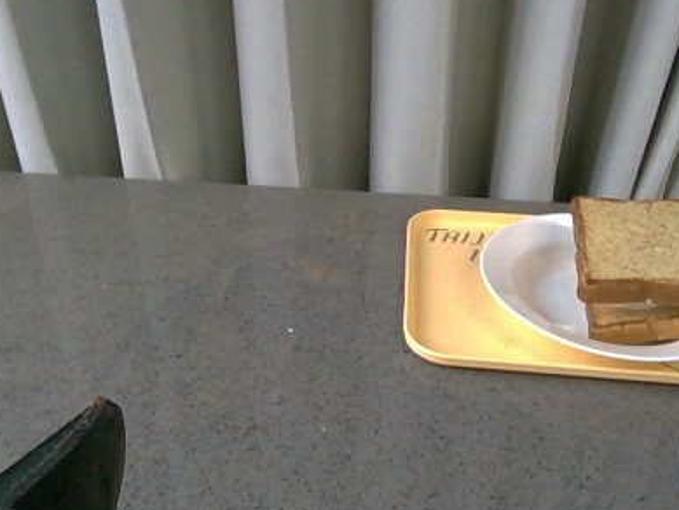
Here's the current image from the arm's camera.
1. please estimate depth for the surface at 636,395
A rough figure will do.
47 cm
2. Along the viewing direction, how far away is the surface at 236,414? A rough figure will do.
45 cm
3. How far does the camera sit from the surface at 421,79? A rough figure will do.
65 cm
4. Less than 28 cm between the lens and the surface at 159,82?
nope
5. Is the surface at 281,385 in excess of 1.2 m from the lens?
nope
